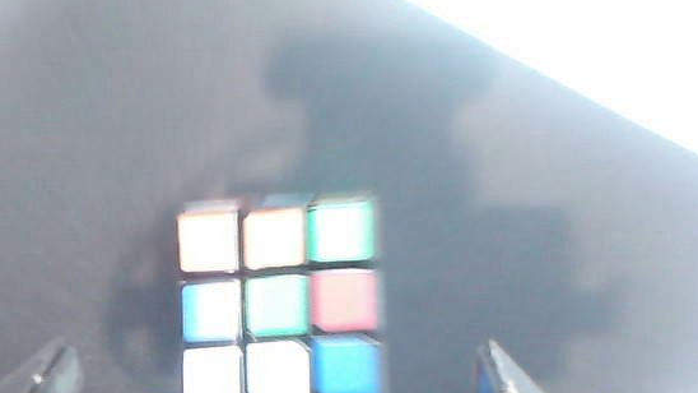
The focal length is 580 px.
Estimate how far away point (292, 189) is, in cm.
22.4
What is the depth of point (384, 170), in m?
0.223
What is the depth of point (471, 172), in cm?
22.3
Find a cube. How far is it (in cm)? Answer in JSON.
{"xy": [277, 363], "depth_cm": 16.8}
